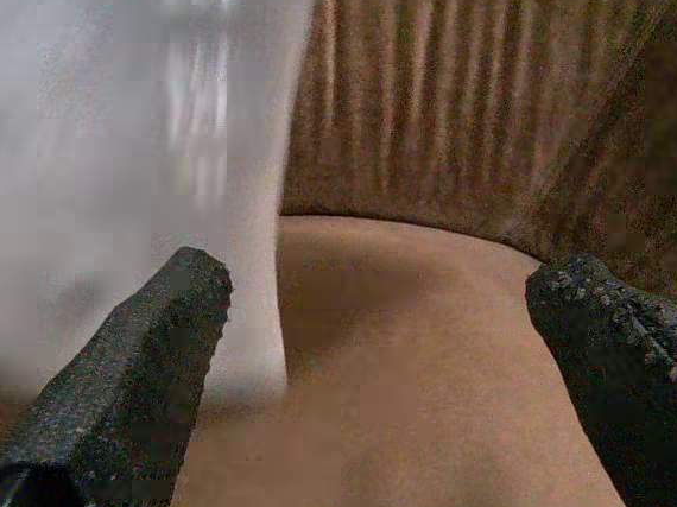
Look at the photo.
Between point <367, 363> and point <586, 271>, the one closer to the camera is point <586, 271>.
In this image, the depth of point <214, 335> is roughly 0.097m.
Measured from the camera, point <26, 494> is 0.053m away.
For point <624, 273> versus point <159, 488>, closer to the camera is point <159, 488>.
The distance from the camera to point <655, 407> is 0.068m.
